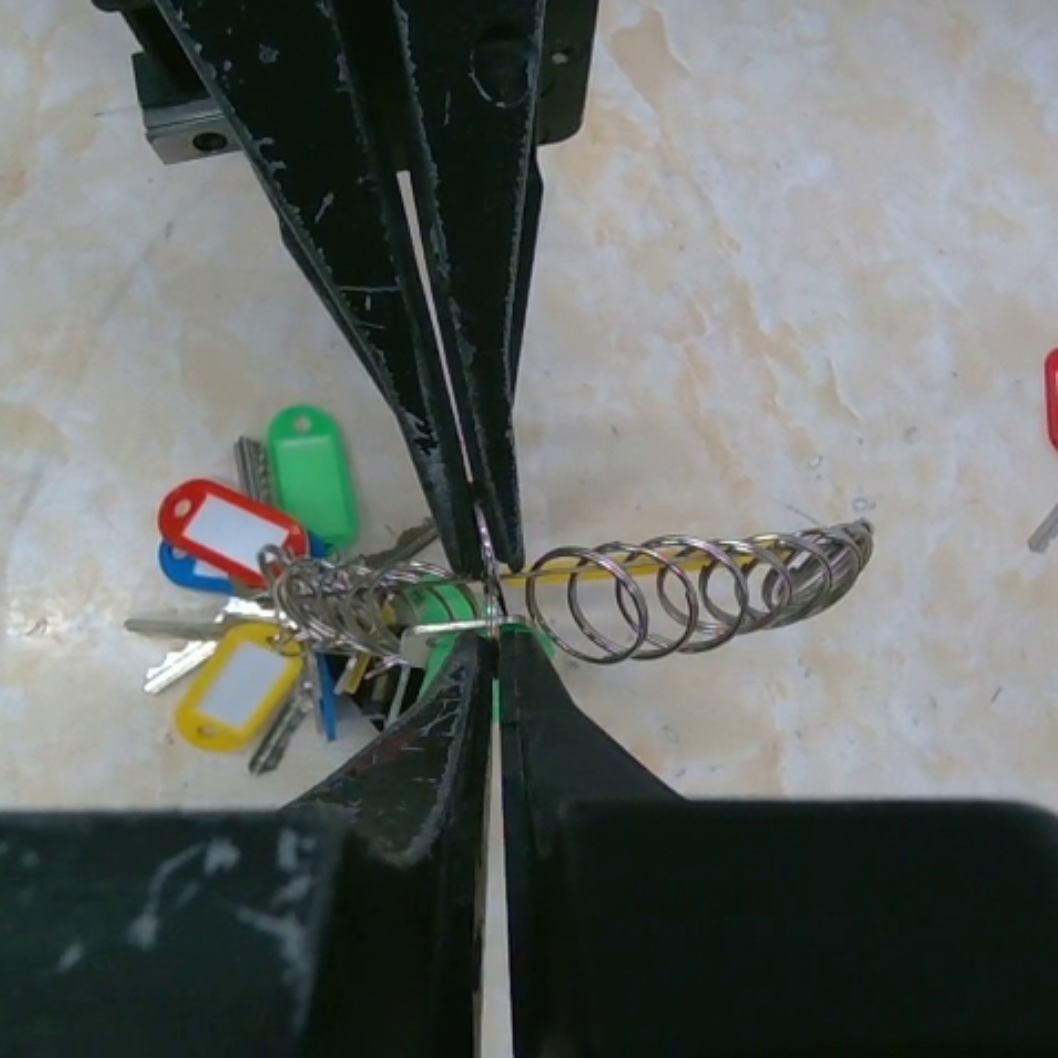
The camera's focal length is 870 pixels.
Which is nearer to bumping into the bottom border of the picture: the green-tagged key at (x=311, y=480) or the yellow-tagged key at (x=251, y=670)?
the yellow-tagged key
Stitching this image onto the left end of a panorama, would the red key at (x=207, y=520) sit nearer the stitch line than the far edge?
no
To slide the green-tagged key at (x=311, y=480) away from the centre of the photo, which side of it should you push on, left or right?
right
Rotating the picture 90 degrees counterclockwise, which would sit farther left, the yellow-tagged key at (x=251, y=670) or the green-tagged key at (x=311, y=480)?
the green-tagged key
